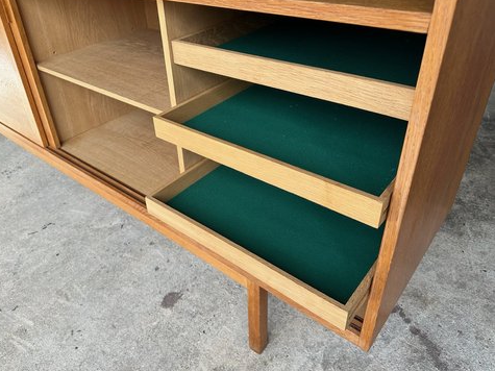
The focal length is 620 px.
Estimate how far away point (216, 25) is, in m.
1.230
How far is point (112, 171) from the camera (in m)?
1.582
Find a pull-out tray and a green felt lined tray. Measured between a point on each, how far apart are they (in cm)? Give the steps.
Pull-out tray: at (312, 59), depth ~ 112.5 cm
Green felt lined tray: at (310, 135), depth ~ 117.9 cm
Gap across the image ~ 13.5 cm
Depth gap = 117.9 - 112.5 = 5.4 cm
Straight-line distance = sqrt(gap across the image**2 + depth gap**2) = sqrt(13.5**2 + 5.4**2) = 14.5 cm
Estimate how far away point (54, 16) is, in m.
1.568
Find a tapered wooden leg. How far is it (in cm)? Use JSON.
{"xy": [257, 317], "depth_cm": 125.4}
